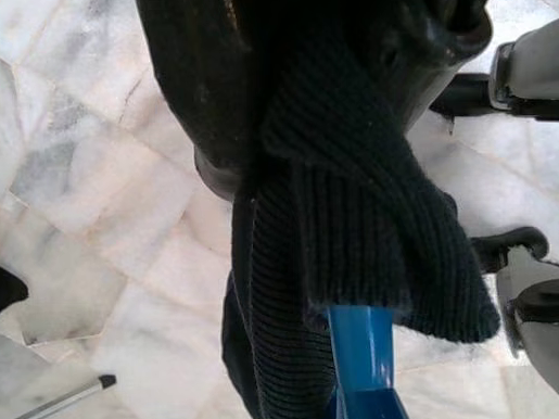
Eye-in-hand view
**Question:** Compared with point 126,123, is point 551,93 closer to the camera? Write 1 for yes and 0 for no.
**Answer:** 1

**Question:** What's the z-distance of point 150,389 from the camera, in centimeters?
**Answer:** Around 93.6 centimetres.

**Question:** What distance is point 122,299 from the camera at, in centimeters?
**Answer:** Around 89.5 centimetres.

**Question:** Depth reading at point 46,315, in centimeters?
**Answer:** Around 92.9 centimetres.

